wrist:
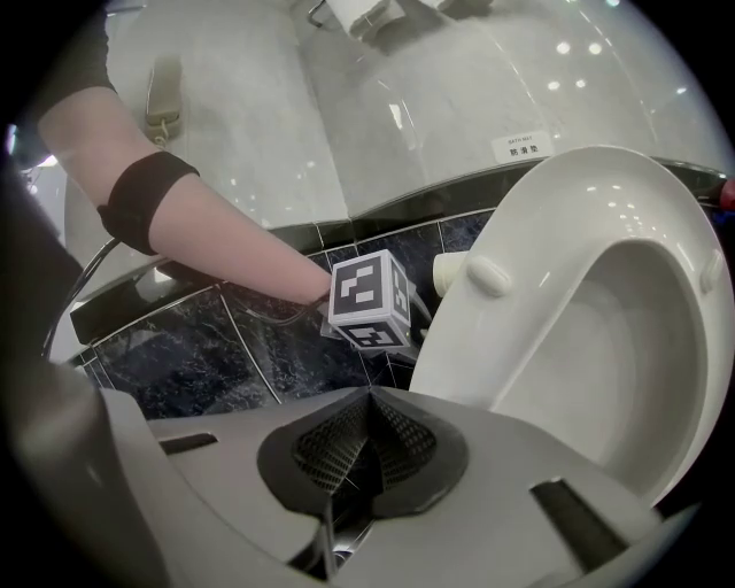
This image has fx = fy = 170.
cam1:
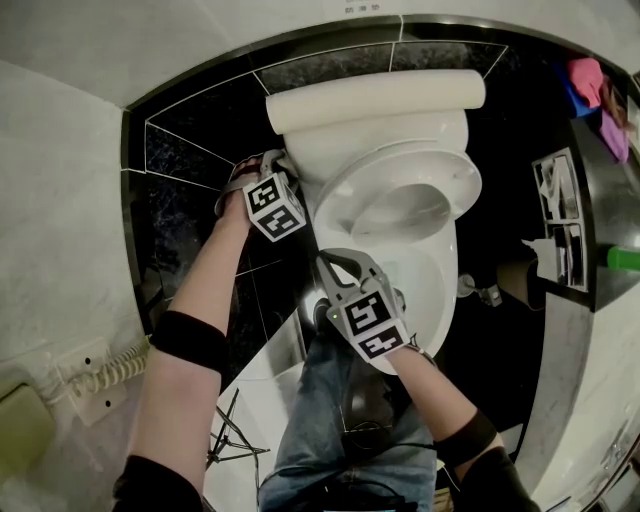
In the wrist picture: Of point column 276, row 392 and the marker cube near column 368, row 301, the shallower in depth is the marker cube near column 368, row 301.
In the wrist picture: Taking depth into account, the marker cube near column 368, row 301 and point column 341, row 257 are 29.5 centimetres apart.
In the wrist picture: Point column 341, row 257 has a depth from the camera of 42.8 centimetres.
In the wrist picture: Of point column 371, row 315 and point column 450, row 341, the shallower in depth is point column 450, row 341.
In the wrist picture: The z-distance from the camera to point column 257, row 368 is 26.7 centimetres.
